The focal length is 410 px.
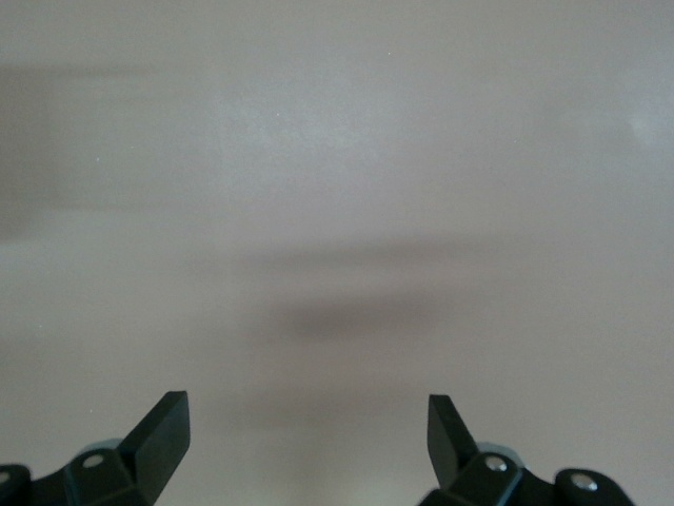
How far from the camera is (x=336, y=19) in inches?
19.99

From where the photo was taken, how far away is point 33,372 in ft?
1.862

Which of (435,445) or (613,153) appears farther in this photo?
(613,153)

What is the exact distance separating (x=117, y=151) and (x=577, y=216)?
62.1 centimetres

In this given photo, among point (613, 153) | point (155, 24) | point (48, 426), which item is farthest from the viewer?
point (48, 426)

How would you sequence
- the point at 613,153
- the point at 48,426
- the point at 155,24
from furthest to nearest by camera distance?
the point at 48,426 > the point at 613,153 > the point at 155,24

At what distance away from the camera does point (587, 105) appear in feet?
1.748

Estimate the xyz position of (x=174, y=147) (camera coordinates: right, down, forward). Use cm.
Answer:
(-21.4, -13.9, 52.6)

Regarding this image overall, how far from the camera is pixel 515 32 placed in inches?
20.31

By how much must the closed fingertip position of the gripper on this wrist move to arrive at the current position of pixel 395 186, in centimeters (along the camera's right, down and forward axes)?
(8.5, -15.1, 37.9)

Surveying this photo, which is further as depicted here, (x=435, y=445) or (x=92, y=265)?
(x=92, y=265)

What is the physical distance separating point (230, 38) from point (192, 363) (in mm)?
434

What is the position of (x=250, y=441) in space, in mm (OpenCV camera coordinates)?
(-131, 272, 593)

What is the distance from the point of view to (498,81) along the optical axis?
0.525 m

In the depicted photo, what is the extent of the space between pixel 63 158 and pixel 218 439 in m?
0.438

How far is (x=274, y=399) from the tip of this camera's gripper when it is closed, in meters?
0.453

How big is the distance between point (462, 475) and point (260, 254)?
1.550 feet

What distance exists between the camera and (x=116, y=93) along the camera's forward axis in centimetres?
51.4

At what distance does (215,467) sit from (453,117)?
1.963 feet

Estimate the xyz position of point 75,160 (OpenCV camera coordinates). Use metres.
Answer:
(-0.344, -0.122, 0.525)

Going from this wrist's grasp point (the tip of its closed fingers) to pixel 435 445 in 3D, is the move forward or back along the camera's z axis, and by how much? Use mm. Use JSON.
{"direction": "back", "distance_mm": 29}

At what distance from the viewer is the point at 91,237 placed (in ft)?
1.776

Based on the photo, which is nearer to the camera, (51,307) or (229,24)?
(229,24)

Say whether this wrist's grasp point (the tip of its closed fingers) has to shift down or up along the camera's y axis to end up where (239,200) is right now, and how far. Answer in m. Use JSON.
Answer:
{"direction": "up", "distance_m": 0.131}

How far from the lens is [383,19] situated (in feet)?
1.671

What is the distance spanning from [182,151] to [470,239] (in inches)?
15.74

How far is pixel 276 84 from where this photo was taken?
0.518 meters
